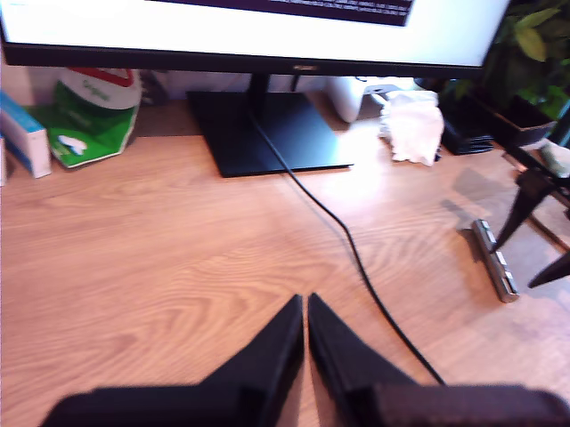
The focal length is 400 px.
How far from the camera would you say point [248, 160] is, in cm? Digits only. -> 48.8
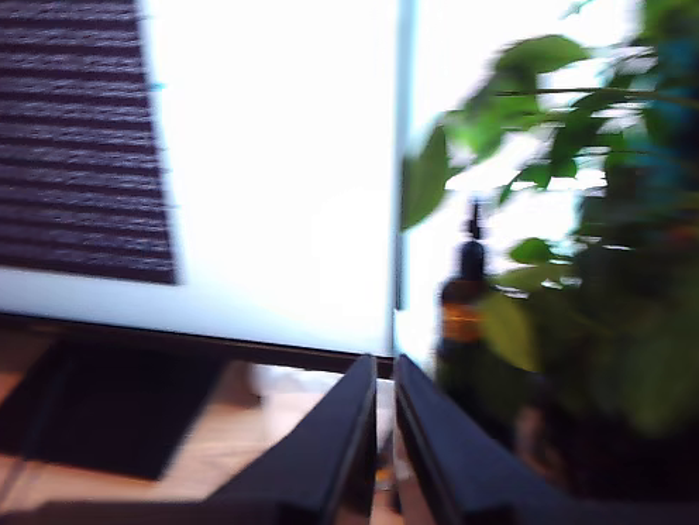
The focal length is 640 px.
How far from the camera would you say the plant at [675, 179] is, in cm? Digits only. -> 36.8
